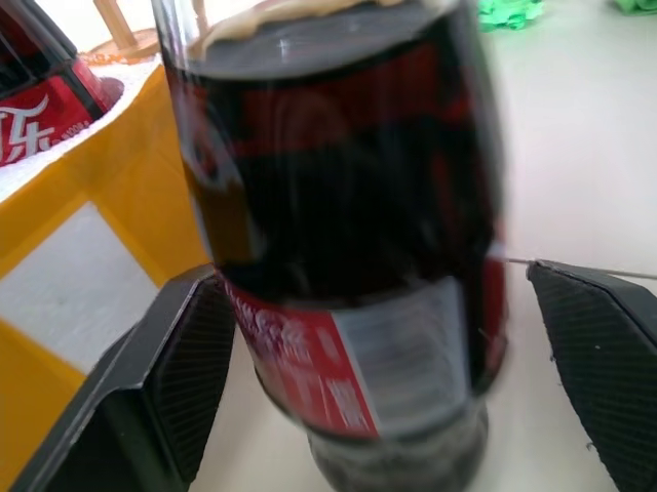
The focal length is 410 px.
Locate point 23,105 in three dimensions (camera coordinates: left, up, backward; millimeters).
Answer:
(92, 43, -123)

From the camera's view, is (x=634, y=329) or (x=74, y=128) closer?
(x=634, y=329)

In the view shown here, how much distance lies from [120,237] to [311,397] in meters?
0.082

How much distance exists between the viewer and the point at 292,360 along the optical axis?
0.225 ft

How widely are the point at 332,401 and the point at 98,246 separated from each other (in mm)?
84

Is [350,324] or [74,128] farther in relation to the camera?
[74,128]

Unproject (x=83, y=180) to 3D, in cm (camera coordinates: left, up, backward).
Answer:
(6.5, 1.8, -10.9)

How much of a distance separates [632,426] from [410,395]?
0.116ft

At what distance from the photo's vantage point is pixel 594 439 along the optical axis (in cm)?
7.3

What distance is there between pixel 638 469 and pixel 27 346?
13.1 cm

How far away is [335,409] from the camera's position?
6.9 cm

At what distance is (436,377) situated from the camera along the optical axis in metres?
0.070

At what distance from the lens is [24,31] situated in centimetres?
11.7

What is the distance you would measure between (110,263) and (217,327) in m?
0.061

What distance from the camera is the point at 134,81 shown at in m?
0.126

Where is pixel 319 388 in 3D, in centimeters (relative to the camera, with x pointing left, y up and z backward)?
(0.1, -2.4, -6.8)

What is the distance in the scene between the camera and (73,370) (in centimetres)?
11.3

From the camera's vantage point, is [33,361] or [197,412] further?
[33,361]

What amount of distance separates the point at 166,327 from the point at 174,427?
0.015 meters

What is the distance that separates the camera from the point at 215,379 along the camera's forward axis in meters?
0.074

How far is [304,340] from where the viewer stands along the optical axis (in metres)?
0.065
